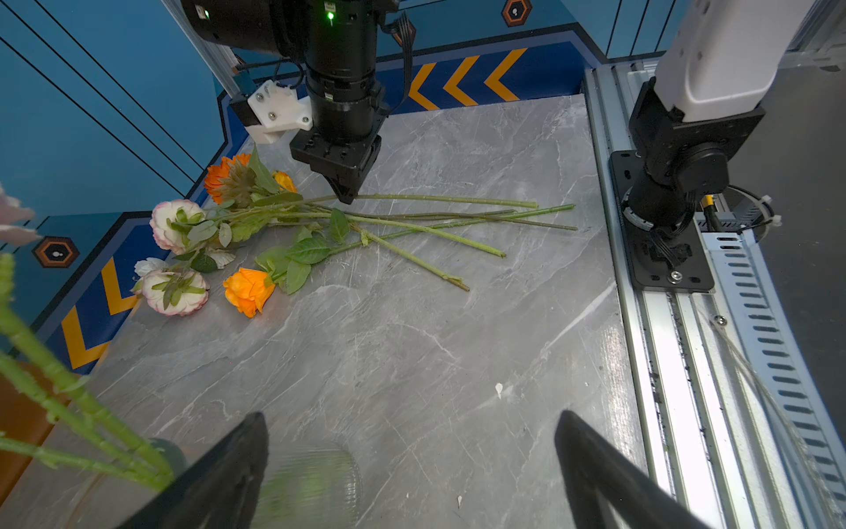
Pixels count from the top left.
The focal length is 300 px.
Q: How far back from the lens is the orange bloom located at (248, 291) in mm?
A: 401 mm
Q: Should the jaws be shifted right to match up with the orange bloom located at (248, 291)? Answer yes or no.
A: no
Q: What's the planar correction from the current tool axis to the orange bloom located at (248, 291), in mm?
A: left 217 mm, then down 129 mm
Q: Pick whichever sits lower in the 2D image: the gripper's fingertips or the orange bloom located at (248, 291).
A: the gripper's fingertips
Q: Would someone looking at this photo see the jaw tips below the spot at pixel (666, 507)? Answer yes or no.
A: no
